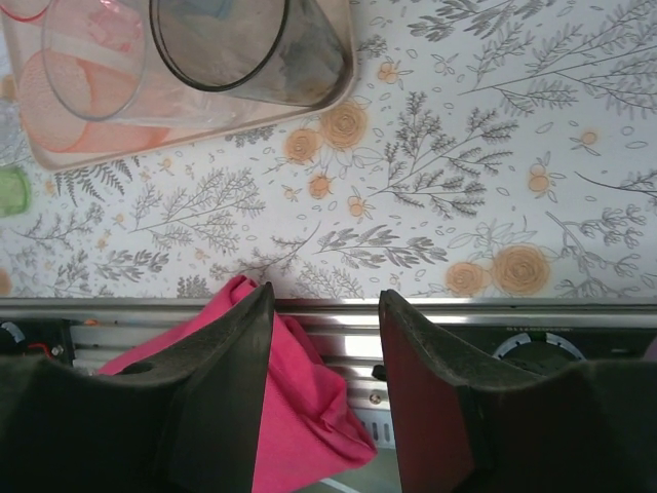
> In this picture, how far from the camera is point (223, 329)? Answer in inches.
About 4.0 in
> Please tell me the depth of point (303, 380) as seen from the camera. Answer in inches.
About 13.2 in
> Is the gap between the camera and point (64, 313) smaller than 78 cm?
Yes
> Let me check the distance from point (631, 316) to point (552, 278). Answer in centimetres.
About 5.7 cm
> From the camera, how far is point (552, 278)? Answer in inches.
About 11.7 in
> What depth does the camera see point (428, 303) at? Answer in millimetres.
About 334 mm
